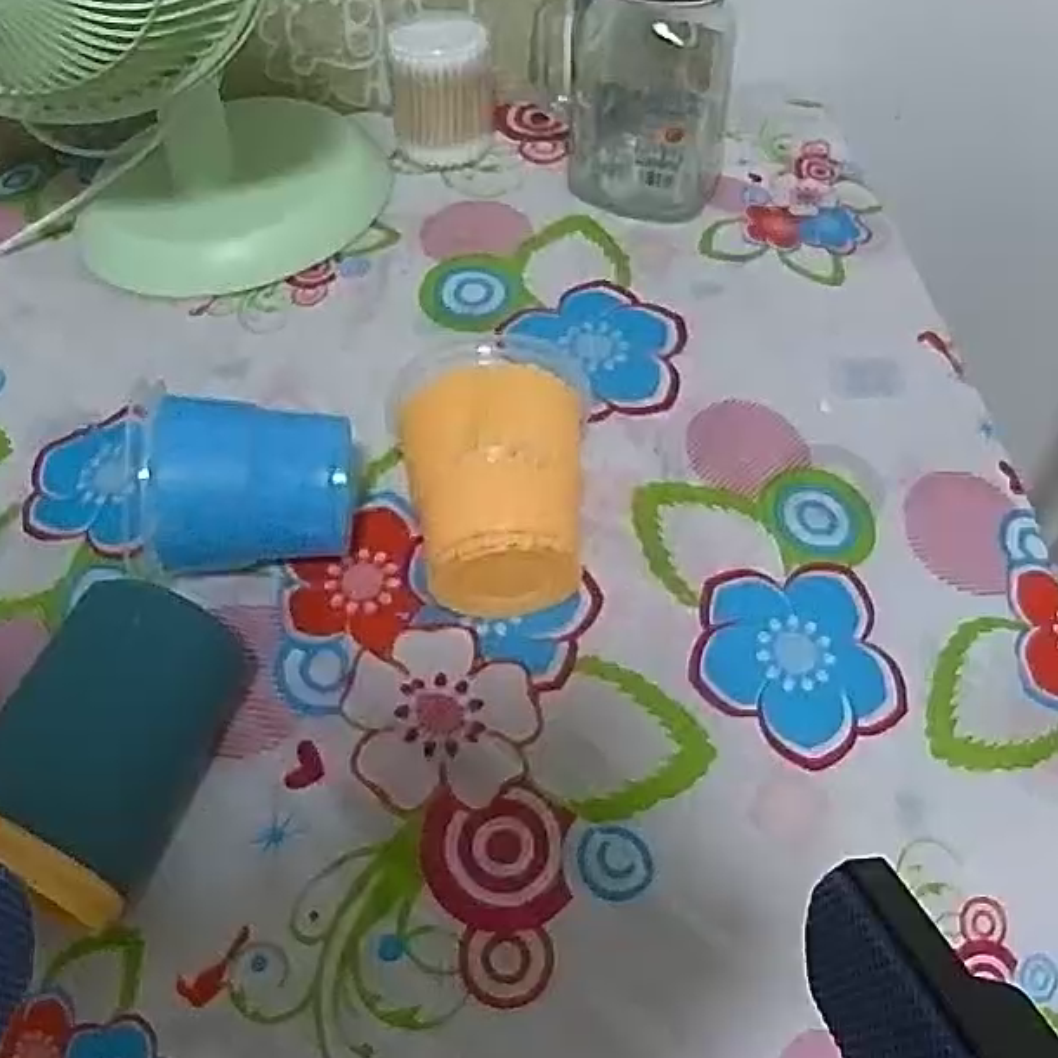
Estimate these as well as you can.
Is the pixel column number of the blue cup at (236,486) lower than that of the image's centre column?
Answer:
yes
Should a centred tool travel towards or away from the left side of the frame to grab the blue cup at (236,486)?
Answer:
towards
